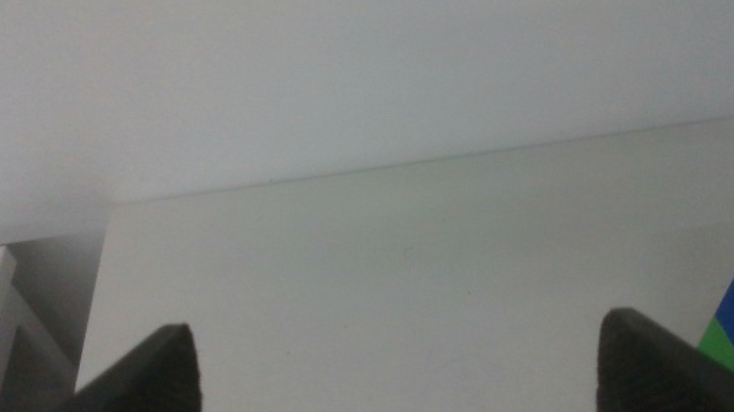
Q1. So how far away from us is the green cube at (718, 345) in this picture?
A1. about 435 millimeters

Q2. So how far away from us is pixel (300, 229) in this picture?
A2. about 652 millimeters

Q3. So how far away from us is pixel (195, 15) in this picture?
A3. about 550 millimeters

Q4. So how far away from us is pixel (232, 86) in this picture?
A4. about 604 millimeters

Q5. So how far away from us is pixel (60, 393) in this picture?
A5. about 757 millimeters

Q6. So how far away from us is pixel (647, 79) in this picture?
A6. about 660 millimeters

